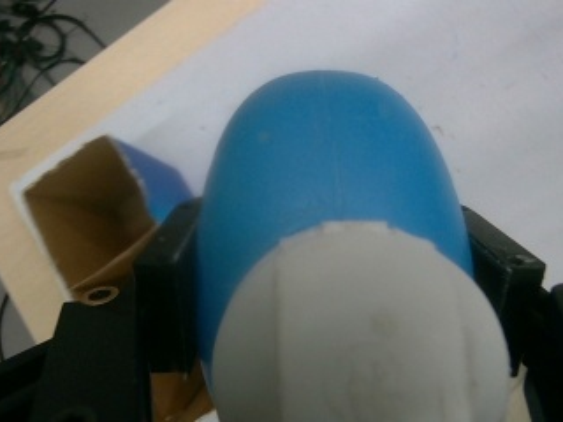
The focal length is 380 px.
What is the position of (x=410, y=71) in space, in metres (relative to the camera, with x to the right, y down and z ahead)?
(0.157, -0.170, 0.463)

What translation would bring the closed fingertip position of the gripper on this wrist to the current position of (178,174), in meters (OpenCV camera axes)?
(-0.140, -0.053, 0.370)

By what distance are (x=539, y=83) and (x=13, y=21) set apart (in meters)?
1.651

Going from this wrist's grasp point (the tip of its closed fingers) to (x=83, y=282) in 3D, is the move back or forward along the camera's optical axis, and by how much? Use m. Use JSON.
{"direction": "forward", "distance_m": 0.212}

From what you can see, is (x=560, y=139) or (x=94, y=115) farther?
(x=94, y=115)

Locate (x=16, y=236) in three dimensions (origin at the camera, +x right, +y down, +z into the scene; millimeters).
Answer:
(-371, 36, 531)

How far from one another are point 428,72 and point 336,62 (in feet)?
0.365

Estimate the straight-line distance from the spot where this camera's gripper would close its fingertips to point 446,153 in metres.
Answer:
0.394

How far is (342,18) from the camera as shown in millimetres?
477

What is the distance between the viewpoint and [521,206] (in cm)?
43.9

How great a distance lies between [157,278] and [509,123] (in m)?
0.486

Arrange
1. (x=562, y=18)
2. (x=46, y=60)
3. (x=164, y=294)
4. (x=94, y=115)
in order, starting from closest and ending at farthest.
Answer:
(x=164, y=294)
(x=562, y=18)
(x=94, y=115)
(x=46, y=60)

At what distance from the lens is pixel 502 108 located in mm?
447

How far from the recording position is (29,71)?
135.3 centimetres

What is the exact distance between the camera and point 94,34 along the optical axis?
4.429 feet

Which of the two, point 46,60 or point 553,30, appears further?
point 46,60

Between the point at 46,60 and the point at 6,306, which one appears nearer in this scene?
the point at 6,306

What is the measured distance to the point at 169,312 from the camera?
7.5cm

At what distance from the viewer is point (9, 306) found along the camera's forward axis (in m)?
1.204

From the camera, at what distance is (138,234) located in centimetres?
48.7

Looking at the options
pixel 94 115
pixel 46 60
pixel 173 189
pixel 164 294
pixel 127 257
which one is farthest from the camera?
pixel 46 60

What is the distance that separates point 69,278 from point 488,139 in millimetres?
467

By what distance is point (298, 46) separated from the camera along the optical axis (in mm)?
482

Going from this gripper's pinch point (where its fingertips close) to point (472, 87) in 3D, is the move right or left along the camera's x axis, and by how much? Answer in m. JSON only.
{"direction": "right", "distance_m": 0.218}

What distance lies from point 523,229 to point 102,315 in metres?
0.483

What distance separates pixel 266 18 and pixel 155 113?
18.9cm

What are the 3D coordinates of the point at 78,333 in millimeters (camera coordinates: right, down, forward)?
(-34, 20, 63)
